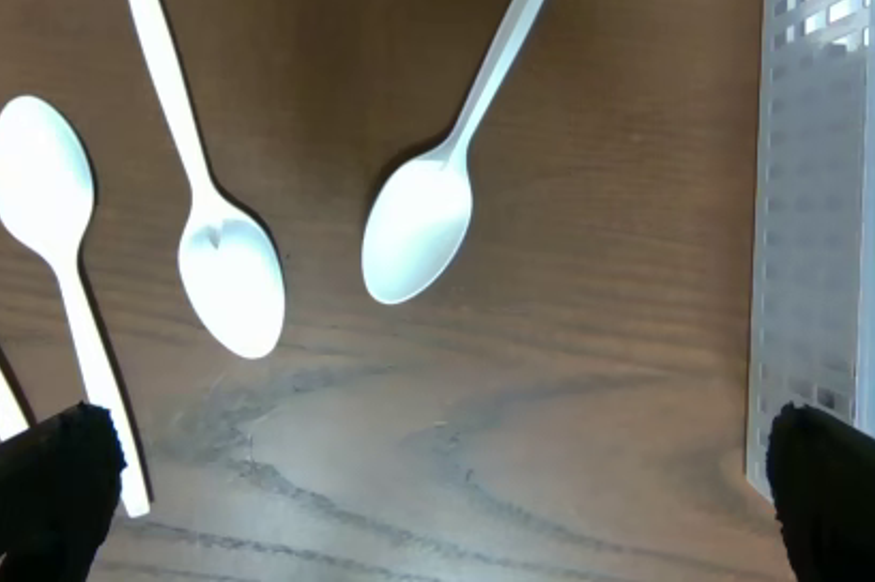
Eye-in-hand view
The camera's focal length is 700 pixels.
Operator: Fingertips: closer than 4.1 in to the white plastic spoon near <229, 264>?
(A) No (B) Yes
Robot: A
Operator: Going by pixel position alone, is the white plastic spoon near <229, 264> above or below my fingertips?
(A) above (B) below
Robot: A
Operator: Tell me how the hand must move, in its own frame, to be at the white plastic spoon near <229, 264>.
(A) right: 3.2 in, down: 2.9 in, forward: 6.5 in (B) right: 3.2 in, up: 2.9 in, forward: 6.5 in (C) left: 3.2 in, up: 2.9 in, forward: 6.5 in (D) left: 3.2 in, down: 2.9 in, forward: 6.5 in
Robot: D
